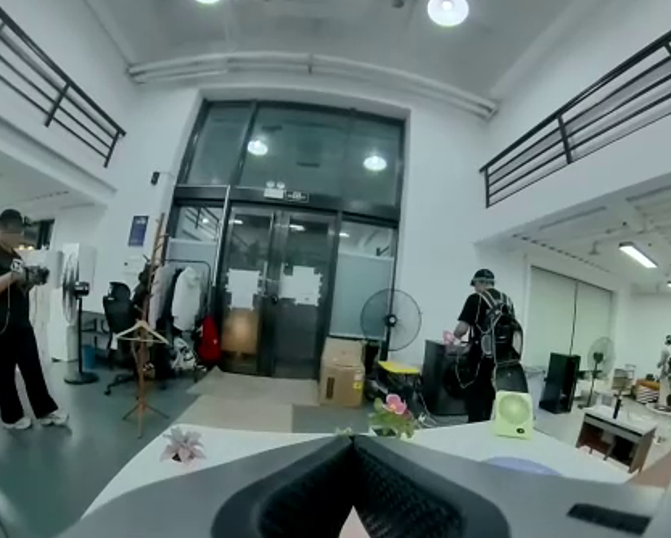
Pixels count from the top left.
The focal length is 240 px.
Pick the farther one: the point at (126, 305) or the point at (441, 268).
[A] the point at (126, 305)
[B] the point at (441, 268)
B
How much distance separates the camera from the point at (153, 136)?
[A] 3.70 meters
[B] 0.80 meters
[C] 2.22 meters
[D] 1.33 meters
A
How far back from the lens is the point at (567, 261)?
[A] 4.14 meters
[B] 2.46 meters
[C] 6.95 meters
A
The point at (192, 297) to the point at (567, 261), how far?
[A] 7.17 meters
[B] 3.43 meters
A
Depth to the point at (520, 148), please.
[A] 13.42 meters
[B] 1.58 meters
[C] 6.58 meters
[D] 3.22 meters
D
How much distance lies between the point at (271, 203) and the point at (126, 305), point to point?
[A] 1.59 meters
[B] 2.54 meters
B
